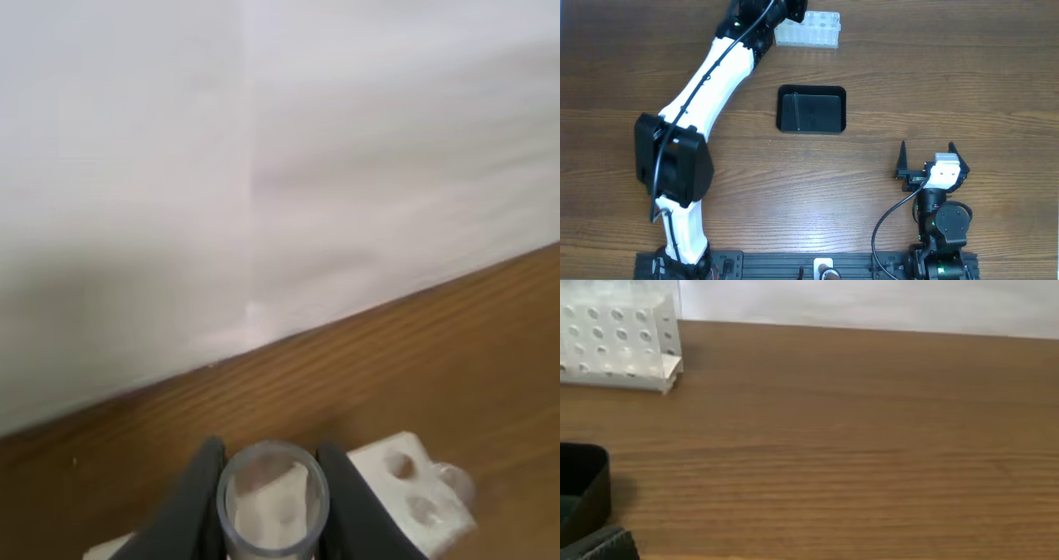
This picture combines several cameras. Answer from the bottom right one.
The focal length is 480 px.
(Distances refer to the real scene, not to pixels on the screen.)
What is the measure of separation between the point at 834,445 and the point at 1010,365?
0.270 metres

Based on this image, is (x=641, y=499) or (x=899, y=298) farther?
(x=899, y=298)

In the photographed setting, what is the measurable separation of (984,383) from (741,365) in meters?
0.268

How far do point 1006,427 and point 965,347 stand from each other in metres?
0.179

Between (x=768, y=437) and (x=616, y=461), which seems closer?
(x=616, y=461)

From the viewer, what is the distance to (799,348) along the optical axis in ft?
1.879

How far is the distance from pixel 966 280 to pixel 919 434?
0.863 ft

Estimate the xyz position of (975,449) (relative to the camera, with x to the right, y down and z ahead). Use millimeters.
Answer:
(149, 26, 410)

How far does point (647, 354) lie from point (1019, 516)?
35.9cm

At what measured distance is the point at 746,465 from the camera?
0.392m

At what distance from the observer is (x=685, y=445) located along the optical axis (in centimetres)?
41.5

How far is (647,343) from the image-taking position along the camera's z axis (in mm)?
460

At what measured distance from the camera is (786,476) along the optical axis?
1.247ft

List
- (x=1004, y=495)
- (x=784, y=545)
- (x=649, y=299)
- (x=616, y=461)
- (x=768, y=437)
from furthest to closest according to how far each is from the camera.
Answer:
(x=649, y=299) → (x=768, y=437) → (x=616, y=461) → (x=1004, y=495) → (x=784, y=545)

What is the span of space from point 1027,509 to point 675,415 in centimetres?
31.6

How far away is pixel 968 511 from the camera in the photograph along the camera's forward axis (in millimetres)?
345

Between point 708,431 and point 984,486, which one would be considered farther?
point 708,431

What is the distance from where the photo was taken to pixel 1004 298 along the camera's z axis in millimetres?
589

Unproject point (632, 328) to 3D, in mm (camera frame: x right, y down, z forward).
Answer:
(-159, -84, 454)

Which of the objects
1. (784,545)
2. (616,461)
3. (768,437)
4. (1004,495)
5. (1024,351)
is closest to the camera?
(784,545)

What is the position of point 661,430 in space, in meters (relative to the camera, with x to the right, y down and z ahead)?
(-0.127, 0.009, 0.433)

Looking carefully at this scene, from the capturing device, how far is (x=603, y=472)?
31.8 centimetres

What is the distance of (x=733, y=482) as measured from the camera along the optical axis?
376mm
